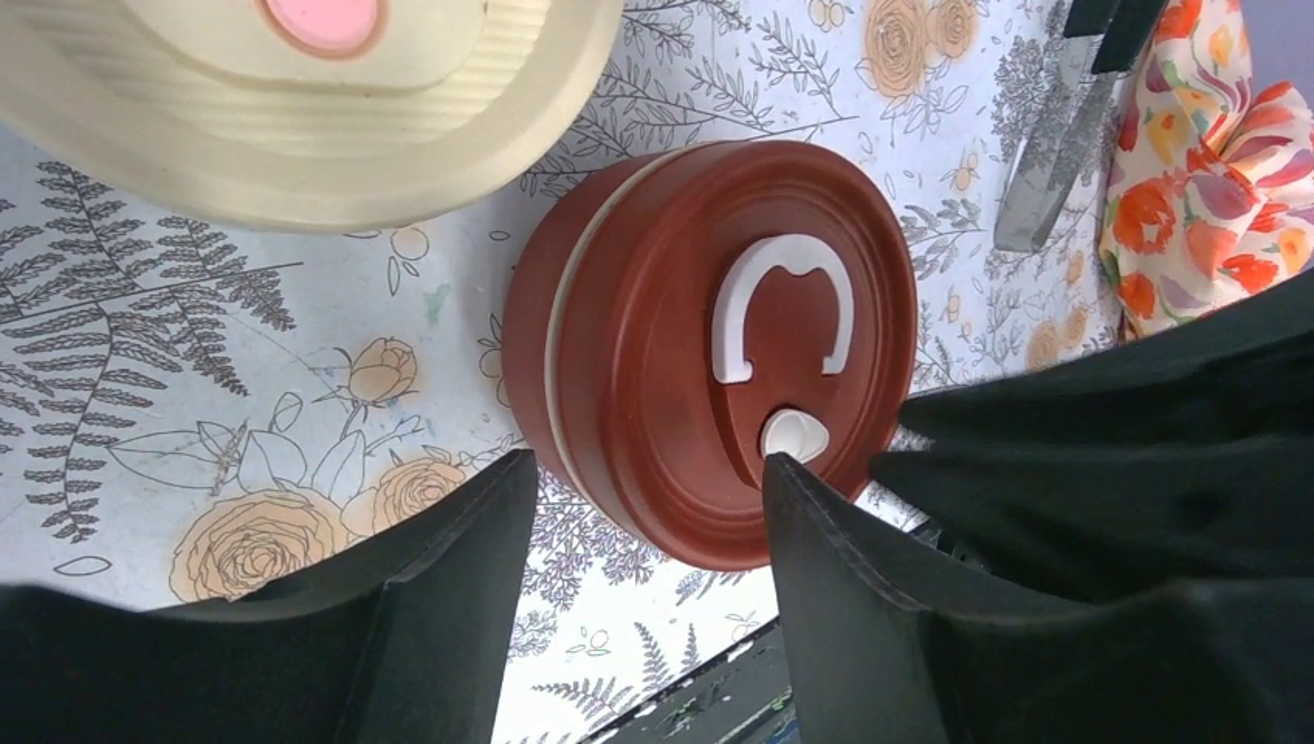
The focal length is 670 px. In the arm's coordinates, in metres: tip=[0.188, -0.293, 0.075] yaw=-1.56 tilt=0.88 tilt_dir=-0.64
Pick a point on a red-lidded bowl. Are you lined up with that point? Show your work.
Red-lidded bowl: pixel (708, 324)
Going straight down, the gripper lands at: (638, 457)
Error right in the image ≈ 0.021 m
Error up in the image ≈ 0.029 m
Image right, in the arm's axes = (cos(yaw), sin(yaw)) = (cos(-1.56), sin(-1.56)) = (0.011, -1.000)
Image up, in the arm's axes = (-sin(yaw), cos(yaw)) = (1.000, 0.011)
Move = error right · image right + error up · image up = 0.021 · (0.011, -1.000) + 0.029 · (1.000, 0.011) = (0.029, -0.021) m
Goal = tip + move = (0.188, -0.293) + (0.029, -0.021) = (0.217, -0.314) m
Length of the move = √(0.029² + (-0.021)²) = 0.036 m
Lined up (within 0.02 m)? 0.036 ≥ 0.02, so no
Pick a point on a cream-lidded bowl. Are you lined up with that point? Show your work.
Cream-lidded bowl: pixel (285, 115)
Going straight down, the gripper lands at: (638, 457)
Error right in the image ≈ -0.065 m
Error up in the image ≈ 0.069 m
Image right, in the arm's axes = (cos(yaw), sin(yaw)) = (cos(-1.56), sin(-1.56)) = (0.011, -1.000)
Image up, in the arm's axes = (-sin(yaw), cos(yaw)) = (1.000, 0.011)
Move = error right · image right + error up · image up = -0.065 · (0.011, -1.000) + 0.069 · (1.000, 0.011) = (0.068, 0.066) m
Goal = tip + move = (0.188, -0.293) + (0.068, 0.066) = (0.256, -0.227) m
Length of the move = √(0.068² + 0.066²) = 0.095 m
Lined up (within 0.02 m)? 0.095 ≥ 0.02, so no
